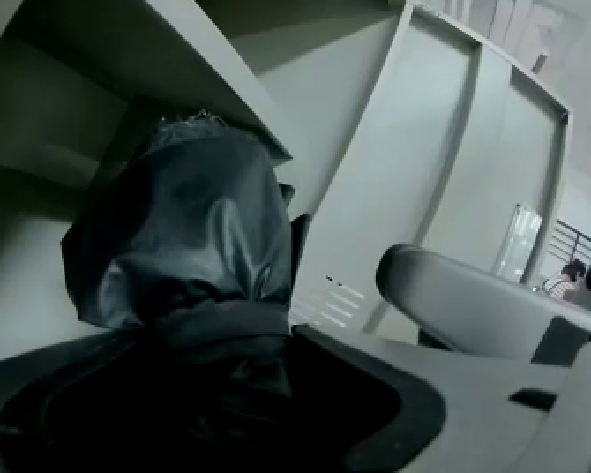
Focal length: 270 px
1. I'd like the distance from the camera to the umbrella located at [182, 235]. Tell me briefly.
I'd estimate 9.4 centimetres.
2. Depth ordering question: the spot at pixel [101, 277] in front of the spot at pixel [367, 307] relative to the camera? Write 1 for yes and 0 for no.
1
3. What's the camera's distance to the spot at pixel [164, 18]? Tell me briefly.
9.2 centimetres or so.
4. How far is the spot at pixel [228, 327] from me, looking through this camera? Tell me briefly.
The camera is 10.1 centimetres from the spot at pixel [228, 327].
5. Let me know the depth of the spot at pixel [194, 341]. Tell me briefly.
Somewhere near 9.6 centimetres.
